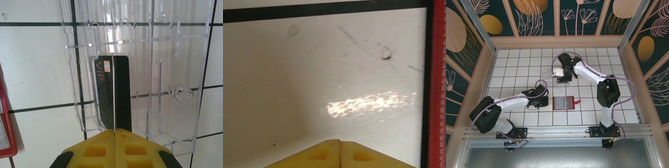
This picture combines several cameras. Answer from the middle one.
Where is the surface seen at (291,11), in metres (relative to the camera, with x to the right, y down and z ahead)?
(-0.013, -0.022, 0.092)

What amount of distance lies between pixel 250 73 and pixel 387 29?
0.05 meters

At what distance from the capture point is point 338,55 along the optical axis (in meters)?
0.10

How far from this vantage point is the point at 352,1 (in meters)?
0.10

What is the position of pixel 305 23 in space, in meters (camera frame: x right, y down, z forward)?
(-0.009, -0.019, 0.094)

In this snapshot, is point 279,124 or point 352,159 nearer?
point 352,159

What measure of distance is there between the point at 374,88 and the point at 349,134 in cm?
1.9

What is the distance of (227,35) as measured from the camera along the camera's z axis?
0.09 meters

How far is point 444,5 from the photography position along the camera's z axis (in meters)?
0.11

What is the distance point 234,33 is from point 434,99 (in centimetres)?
7.9

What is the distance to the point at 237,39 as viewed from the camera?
8.9cm

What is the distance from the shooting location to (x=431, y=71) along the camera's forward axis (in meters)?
0.12

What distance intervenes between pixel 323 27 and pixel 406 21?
0.104 feet

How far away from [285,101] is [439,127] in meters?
0.06

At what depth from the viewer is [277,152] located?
0.11 m

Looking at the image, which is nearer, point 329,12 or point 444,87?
point 329,12

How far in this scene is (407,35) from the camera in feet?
0.36

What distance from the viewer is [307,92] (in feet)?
0.34

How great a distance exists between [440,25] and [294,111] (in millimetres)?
61

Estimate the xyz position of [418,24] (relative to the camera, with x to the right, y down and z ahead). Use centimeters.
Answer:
(3.1, -2.2, 10.9)

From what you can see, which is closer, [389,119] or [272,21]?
[272,21]
